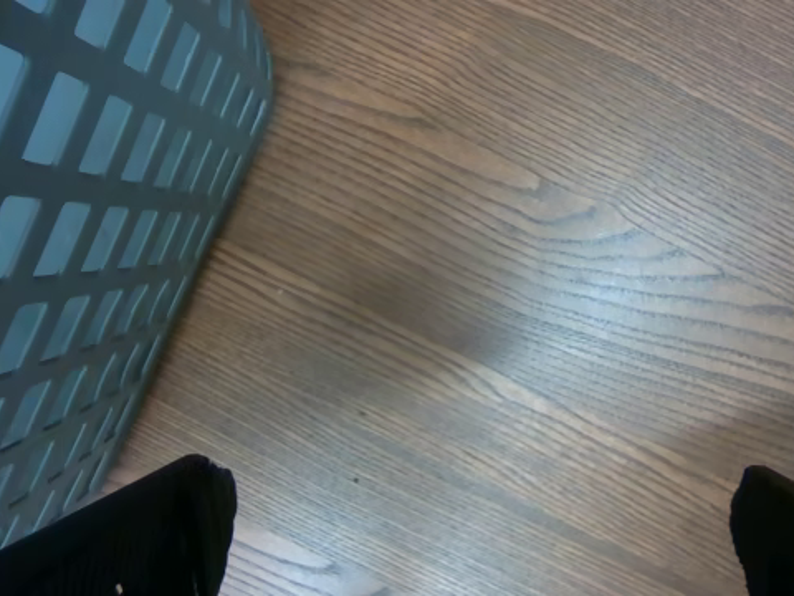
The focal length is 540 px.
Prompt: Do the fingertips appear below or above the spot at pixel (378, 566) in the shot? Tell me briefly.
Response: In the shot, the fingertips are above the spot at pixel (378, 566).

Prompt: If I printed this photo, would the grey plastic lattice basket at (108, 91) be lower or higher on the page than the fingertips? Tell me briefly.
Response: In the photo, the grey plastic lattice basket at (108, 91) appears higher than the fingertips.

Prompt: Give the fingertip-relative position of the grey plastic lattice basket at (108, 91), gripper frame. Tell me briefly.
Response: Should be 11.5 centimetres left, 5.7 centimetres up and 10.7 centimetres forward.

